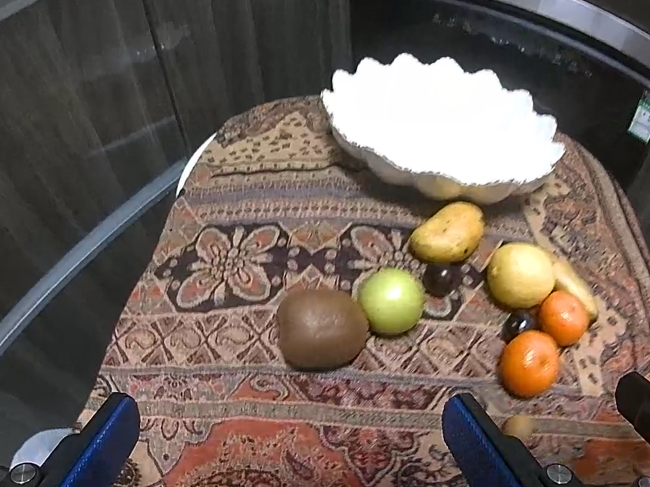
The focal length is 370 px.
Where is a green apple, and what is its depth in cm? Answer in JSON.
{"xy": [391, 301], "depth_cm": 25.5}
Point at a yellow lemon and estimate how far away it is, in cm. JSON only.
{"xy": [520, 275], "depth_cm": 25.2}
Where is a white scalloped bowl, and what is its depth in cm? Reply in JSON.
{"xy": [440, 134], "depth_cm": 41.9}
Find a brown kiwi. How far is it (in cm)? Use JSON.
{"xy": [323, 328], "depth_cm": 24.2}
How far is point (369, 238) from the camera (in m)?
0.34
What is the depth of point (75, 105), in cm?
34.0
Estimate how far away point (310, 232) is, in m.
0.35
